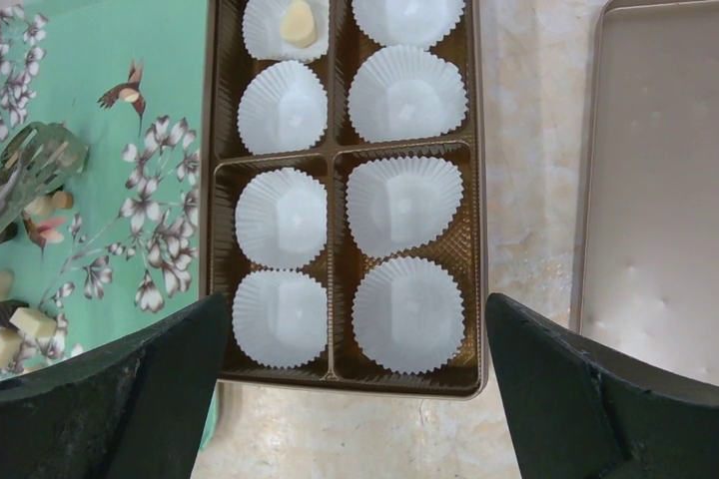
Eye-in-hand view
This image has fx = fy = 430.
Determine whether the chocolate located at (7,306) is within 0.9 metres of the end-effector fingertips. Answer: Yes.
